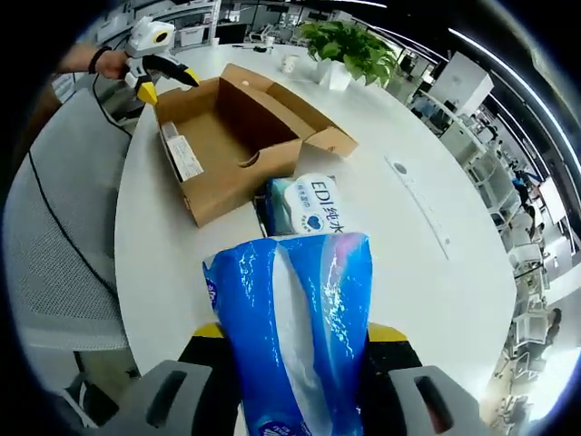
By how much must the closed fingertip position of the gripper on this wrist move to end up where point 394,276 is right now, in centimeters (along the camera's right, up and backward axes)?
(13.5, -1.0, -14.0)

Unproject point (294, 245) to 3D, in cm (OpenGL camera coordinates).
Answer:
(-0.2, -0.5, -9.1)

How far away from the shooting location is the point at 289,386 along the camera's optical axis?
0.061 m

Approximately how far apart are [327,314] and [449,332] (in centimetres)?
36.0

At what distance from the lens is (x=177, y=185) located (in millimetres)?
243

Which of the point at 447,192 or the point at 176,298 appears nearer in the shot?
the point at 176,298

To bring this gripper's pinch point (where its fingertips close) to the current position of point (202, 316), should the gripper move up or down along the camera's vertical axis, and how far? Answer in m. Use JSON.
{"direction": "down", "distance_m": 0.036}

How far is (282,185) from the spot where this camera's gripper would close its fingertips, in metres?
0.148

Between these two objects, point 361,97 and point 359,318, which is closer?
point 359,318

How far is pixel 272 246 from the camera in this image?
90 millimetres

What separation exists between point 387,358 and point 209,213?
22.6 centimetres

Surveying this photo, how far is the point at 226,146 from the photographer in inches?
11.71

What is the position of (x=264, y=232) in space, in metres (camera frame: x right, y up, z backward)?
(-0.045, 0.002, -0.245)

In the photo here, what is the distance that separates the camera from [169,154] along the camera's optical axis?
19.7 cm

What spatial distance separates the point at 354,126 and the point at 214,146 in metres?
0.364

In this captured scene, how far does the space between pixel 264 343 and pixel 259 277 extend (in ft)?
0.095

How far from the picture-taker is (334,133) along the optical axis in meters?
0.232

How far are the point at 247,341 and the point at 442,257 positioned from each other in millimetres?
407

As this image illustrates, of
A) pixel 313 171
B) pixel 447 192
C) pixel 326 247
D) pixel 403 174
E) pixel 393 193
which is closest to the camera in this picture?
pixel 326 247

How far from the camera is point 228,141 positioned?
11.98 inches

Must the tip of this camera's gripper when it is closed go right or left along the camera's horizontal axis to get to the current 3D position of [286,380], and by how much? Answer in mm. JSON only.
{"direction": "left", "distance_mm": 17}

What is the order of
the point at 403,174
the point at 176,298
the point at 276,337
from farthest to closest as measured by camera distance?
the point at 403,174
the point at 176,298
the point at 276,337

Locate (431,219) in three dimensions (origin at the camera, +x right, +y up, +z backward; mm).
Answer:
(299, 35, -362)

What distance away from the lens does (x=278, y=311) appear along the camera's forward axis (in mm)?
74

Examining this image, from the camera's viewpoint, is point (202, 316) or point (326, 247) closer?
point (326, 247)

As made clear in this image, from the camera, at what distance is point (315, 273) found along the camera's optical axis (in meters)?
0.082

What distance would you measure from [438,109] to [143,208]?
4.566 meters
